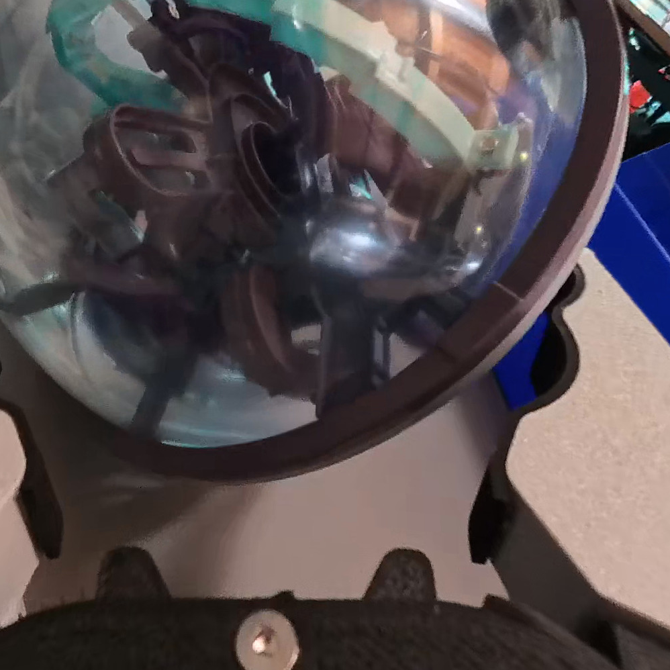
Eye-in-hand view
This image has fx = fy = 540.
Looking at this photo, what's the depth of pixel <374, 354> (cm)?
~9.4 cm.
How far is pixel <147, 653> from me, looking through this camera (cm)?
~5.1 cm.
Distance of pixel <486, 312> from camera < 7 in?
Yes.
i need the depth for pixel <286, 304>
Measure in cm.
~9.2 cm.
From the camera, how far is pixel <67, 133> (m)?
~0.088 m.
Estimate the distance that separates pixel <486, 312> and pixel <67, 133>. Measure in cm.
~7.9 cm.
